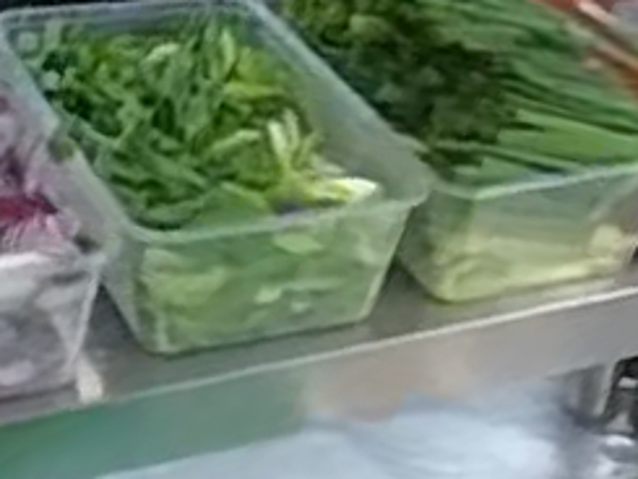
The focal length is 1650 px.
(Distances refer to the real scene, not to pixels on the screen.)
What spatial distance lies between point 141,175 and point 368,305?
0.131 m

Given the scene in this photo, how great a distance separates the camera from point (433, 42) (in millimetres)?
921

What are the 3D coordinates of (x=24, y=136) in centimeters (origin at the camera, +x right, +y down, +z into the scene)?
(-14.8, -5.2, 82.9)

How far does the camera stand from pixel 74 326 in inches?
29.28

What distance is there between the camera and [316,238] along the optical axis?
2.566 feet

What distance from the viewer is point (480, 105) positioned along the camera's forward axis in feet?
2.887

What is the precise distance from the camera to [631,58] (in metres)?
0.964

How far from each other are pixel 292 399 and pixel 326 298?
0.061 m

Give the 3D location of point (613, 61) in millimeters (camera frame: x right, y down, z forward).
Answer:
(170, -103, 958)

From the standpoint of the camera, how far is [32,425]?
0.746 metres

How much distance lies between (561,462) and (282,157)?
51.3 centimetres

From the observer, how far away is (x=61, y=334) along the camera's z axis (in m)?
0.742

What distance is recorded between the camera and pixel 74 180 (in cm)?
79.1

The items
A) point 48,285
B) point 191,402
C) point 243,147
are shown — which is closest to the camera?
point 48,285

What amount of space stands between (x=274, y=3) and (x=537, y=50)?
0.508ft

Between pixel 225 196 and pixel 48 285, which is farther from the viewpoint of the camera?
pixel 225 196

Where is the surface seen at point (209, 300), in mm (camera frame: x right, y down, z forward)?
(-52, 29, 784)

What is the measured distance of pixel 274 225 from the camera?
2.532 ft

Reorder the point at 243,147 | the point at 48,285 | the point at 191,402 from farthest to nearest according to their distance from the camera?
the point at 243,147 > the point at 191,402 > the point at 48,285

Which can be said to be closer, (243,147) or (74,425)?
(74,425)

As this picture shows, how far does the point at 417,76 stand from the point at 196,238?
0.215 meters

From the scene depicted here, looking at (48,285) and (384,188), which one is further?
(384,188)

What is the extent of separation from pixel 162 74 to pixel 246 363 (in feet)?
0.677
